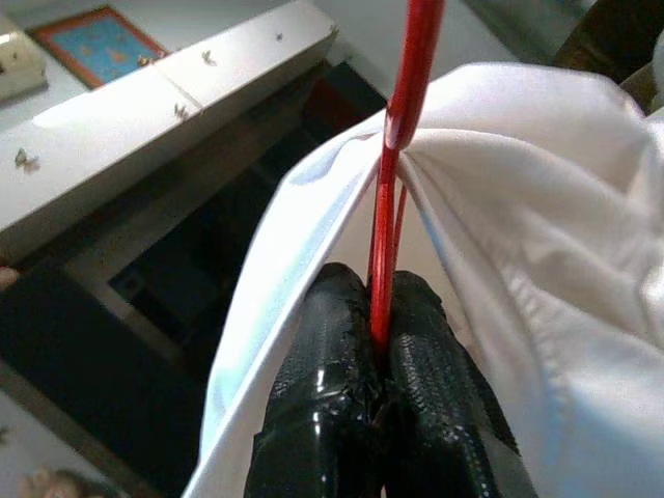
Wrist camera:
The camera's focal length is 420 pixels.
> Point (402, 110) is how far from the camera?
Options: 6.8cm | 13.1cm
6.8cm
> Could you work out the distance between point (339, 306) and point (291, 378), in centimeters?
1.5cm
> How far does point (471, 363) lie from the point of view of this shot?
Options: 4.7cm | 6.6cm | 9.3cm | 13.1cm
6.6cm
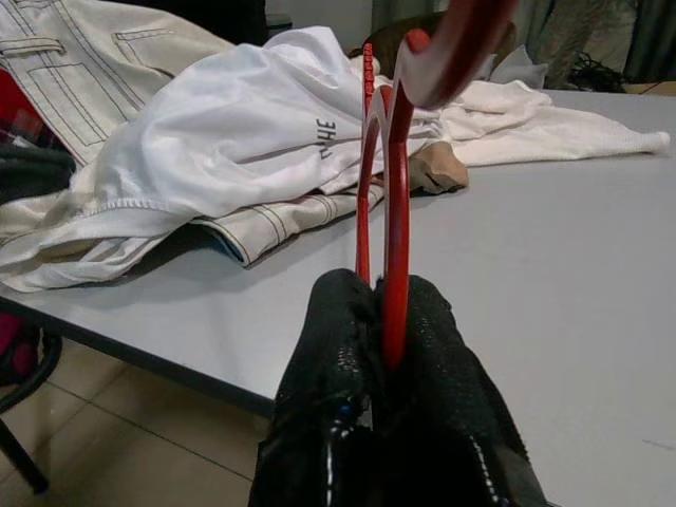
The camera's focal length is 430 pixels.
> Point (592, 334) is how far from the camera?
Options: 32.8cm | 22.6cm
22.6cm
> Could you work out the distance between point (205, 244) and point (290, 38)?
Options: 9.4cm | 19.7cm | 13.6cm | 28.4cm
19.7cm
> How far does point (575, 381) lie from the point of view of this shot?
Options: 6.8cm | 11.7cm | 20.0cm
20.0cm
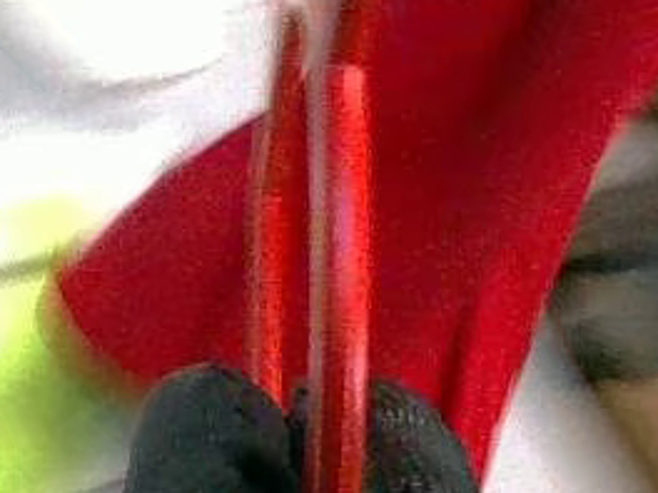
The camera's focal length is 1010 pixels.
> Point (208, 417) is how far from the camera?
Options: 20.5cm | 12.2cm | 7.3cm
7.3cm
> Could you work out the distance between point (208, 417) and point (21, 290)?
Options: 18.8cm | 62.5cm | 28.1cm | 41.9cm
28.1cm
> How far does point (21, 290) lie from the point of view of this shot?
Options: 33.6cm | 53.7cm | 85.9cm
33.6cm
